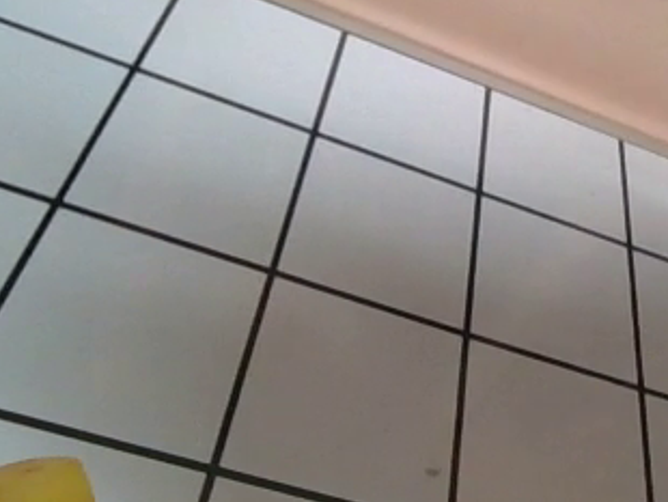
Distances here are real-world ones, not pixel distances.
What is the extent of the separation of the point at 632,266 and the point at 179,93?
273 mm

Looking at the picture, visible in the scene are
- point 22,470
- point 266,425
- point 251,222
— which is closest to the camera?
point 22,470

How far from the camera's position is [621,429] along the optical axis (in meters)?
0.41

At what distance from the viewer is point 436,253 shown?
44.8 cm

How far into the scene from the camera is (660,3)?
52.0 centimetres

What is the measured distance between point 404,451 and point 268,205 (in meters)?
0.14

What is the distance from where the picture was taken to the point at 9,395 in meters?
0.34

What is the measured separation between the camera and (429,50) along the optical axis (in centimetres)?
55.4

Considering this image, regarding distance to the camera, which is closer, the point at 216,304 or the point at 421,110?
the point at 216,304

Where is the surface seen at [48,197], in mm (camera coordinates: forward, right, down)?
(402, -125, -25)

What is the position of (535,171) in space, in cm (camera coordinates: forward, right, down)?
(51.2, 12.4, -4.9)

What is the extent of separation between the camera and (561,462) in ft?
1.28

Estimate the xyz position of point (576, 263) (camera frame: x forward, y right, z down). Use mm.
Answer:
(474, 138, 8)

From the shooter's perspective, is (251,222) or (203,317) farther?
(251,222)

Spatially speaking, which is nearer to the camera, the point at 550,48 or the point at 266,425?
the point at 266,425

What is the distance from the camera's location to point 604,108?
1.883ft

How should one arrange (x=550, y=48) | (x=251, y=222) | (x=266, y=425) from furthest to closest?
(x=550, y=48) → (x=251, y=222) → (x=266, y=425)

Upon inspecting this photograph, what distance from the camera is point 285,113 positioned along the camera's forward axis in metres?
0.48

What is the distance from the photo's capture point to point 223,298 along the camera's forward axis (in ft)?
1.30

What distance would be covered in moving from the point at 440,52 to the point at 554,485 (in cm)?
29.6

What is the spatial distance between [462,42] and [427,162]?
0.12m

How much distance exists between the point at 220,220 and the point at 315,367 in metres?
0.09

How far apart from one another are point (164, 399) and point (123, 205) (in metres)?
0.10
